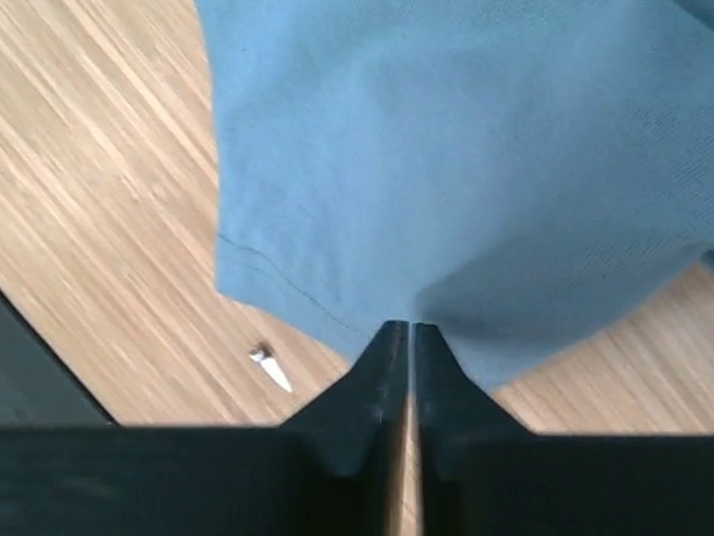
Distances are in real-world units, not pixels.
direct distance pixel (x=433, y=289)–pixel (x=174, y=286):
12 cm
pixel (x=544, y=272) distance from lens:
13 cm
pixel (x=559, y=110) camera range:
12 cm
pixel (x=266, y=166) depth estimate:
19 cm
